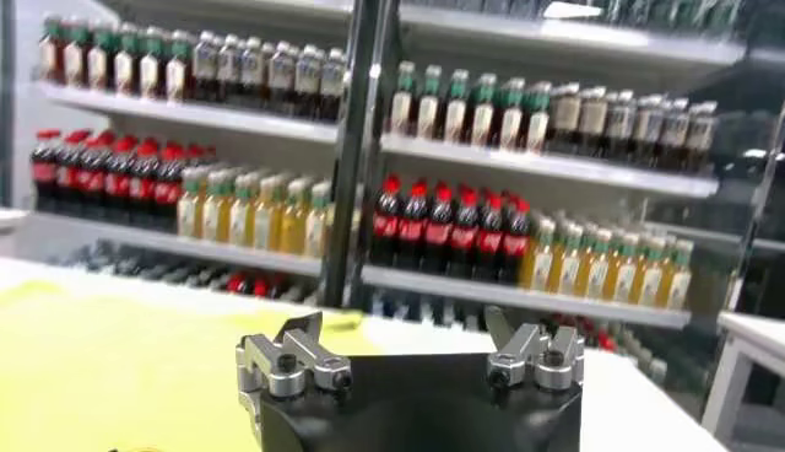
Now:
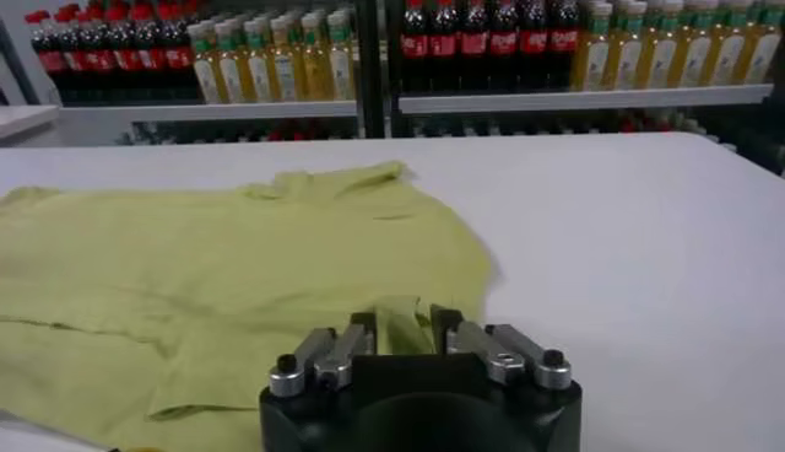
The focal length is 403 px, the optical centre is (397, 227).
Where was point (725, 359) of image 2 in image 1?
out of view
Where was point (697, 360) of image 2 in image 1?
out of view
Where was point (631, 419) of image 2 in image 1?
out of view
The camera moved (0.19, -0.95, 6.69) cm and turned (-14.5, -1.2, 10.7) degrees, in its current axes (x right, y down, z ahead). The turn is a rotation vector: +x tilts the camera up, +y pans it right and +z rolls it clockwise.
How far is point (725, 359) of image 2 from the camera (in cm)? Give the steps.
In image 1: out of view, so can't triangulate
Estimated depth ≈ 22.5 cm
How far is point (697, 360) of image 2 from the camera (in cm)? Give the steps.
In image 1: out of view, so can't triangulate
Estimated depth ≈ 22.5 cm
